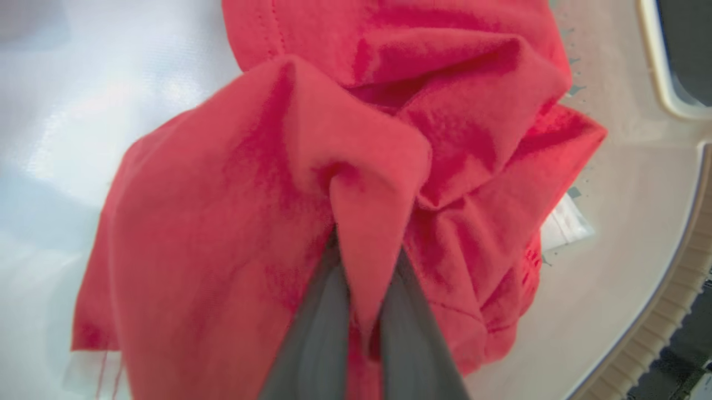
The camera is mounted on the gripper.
Pixel (x=155, y=110) lies at roughly 115 mm from the camera.
From the lens, pixel (x=190, y=21) is about 108 mm away.
Between pixel (x=542, y=299) and pixel (x=648, y=359), the one more in the foreground is pixel (x=648, y=359).
The camera sees pixel (x=589, y=223) at a depth of 129 mm.
The distance of pixel (x=589, y=223) from pixel (x=169, y=76) is about 205 mm.
The vector from pixel (x=75, y=372) to pixel (x=542, y=299) has a length of 204 mm.
Seen from the camera, pixel (x=75, y=372) lies at a depth of 102 mm.
